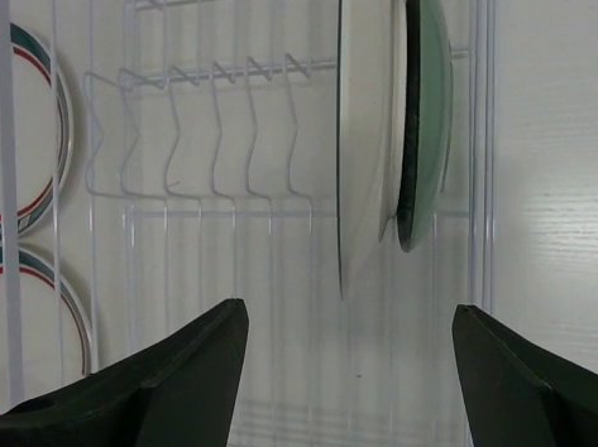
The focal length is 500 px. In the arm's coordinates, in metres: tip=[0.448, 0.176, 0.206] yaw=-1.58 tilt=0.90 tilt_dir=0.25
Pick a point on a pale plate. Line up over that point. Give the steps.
Pale plate: pixel (373, 41)
Going straight down, the gripper lands at: (441, 273)
Offset right in the image ≈ 0.002 m
Offset up in the image ≈ 0.092 m
Image right, in the arm's axes = (cos(yaw), sin(yaw)) = (cos(-1.58), sin(-1.58)) = (-0.009, -1.000)
Image up, in the arm's axes = (-sin(yaw), cos(yaw)) = (1.000, -0.009)
Move = offset right × image right + offset up × image up = 0.002 × (-0.009, -1.000) + 0.092 × (1.000, -0.009) = (0.092, -0.003) m
Target = tip + move = (0.448, 0.176) + (0.092, -0.003) = (0.540, 0.173) m
Length of the move = √(0.092² + (-0.003)²) = 0.092 m
Lined up before the move (within 0.02 m)? 0.092 ≥ 0.02, so no
